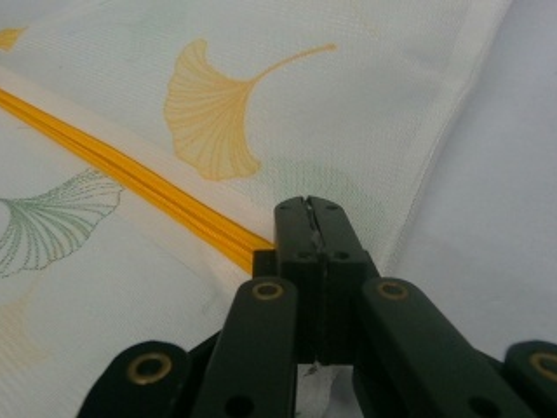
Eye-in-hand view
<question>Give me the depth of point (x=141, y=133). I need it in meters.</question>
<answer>0.135 m</answer>
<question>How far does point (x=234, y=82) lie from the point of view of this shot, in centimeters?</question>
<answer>13.5 cm</answer>
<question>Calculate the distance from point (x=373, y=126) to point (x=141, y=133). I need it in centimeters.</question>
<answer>8.1 cm</answer>
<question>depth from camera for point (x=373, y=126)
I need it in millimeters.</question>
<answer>110 mm</answer>
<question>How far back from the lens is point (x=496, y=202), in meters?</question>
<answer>0.105 m</answer>
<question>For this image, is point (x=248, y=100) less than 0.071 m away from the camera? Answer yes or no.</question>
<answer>no</answer>
